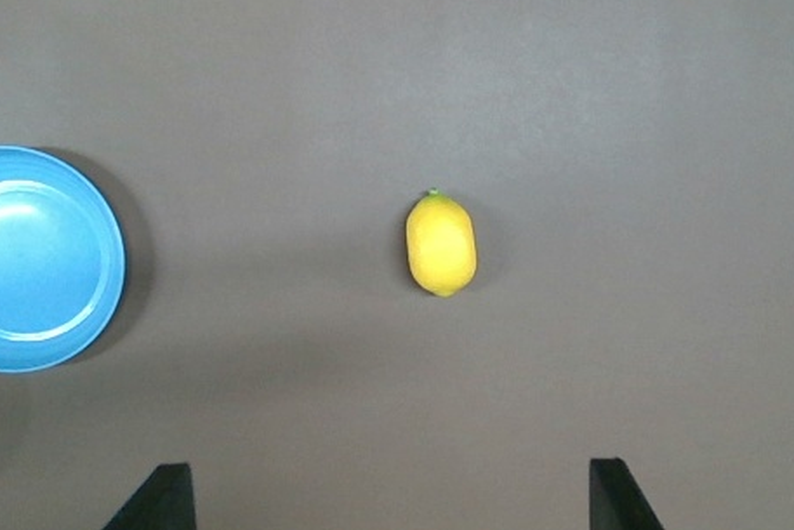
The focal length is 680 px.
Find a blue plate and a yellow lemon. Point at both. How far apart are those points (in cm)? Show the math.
Blue plate: at (4, 247), depth: about 58.9 cm
Yellow lemon: at (440, 226), depth: about 56.1 cm
Difference in the image plane: about 38.6 cm
Depth difference = 58.9 - 56.1 = 2.8 cm
Distance = sqrt(difference in the image plane^2 + depth difference^2) = sqrt(38.6^2 + 2.8^2) = 38.7 cm
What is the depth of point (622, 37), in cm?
60.9
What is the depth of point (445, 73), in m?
0.604
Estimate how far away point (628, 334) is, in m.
0.633
